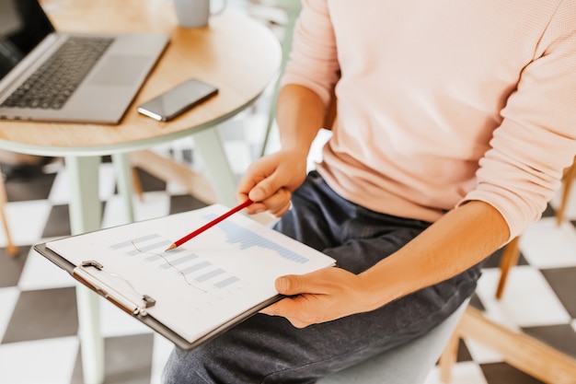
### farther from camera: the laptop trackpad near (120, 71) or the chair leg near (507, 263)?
The chair leg

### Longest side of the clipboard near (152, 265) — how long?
36 centimetres

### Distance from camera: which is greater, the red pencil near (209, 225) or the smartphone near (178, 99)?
The smartphone

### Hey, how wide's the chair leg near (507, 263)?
3 centimetres

